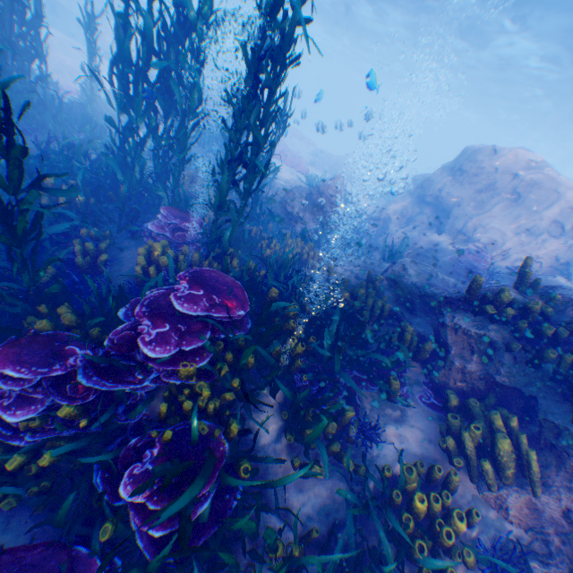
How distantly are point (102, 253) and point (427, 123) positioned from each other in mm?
95136

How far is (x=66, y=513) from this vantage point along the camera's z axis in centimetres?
266

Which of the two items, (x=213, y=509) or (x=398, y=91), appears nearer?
(x=213, y=509)

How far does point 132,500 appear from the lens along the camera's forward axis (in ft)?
8.94

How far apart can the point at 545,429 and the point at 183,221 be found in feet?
23.1

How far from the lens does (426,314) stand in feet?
20.5

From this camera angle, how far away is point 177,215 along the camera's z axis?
6.34 meters

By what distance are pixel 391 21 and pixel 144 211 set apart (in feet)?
102

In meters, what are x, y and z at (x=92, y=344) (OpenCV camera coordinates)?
(-2.46, 0.73, 3.63)

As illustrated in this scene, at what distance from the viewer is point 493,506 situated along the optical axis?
361 centimetres

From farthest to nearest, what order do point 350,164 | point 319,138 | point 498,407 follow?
point 319,138 > point 350,164 > point 498,407

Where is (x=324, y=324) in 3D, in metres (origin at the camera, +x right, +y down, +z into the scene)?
(0.67, 0.67, 5.06)

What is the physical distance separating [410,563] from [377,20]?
36787 millimetres

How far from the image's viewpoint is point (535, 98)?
28.6 meters

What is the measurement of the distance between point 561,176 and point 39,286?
16.6 metres

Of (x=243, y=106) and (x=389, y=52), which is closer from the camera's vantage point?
(x=243, y=106)

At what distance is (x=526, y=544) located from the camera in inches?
132

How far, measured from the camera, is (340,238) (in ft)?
31.5

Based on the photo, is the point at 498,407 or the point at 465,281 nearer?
the point at 498,407

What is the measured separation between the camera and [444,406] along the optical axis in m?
4.50

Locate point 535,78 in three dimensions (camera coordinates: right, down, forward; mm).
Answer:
(21023, -17551, 24156)

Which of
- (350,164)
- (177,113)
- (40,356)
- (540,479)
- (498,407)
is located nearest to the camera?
(40,356)

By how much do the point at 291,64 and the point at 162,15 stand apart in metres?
3.10
